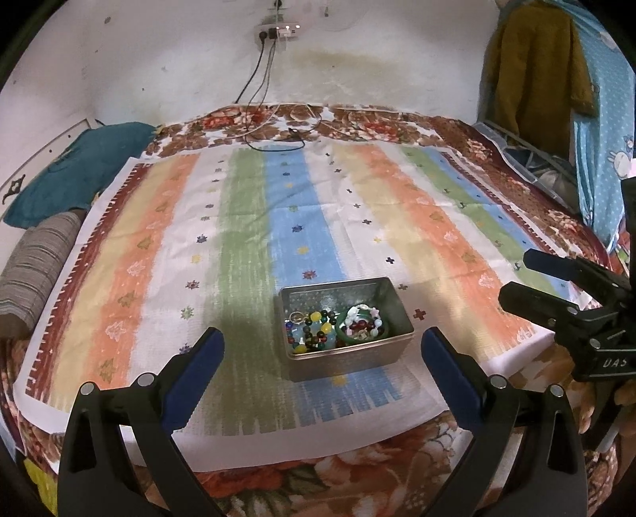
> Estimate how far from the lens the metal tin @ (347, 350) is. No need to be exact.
Relative to the camera, the metal tin @ (347, 350) sits at a depth of 232 millimetres.
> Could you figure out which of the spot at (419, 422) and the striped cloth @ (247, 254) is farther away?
Between the striped cloth @ (247, 254) and the spot at (419, 422), the one that lies farther from the camera is the striped cloth @ (247, 254).
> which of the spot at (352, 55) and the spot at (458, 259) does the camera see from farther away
Depth comparison of the spot at (352, 55) and the spot at (458, 259): the farther is the spot at (352, 55).
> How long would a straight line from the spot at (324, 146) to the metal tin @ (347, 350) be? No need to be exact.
Going straight from the spot at (324, 146) to the metal tin @ (347, 350) covers 705 millimetres.
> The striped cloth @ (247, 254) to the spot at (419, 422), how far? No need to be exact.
The real-world distance between the striped cloth @ (247, 254) and the spot at (419, 422) is approximately 353 millimetres.
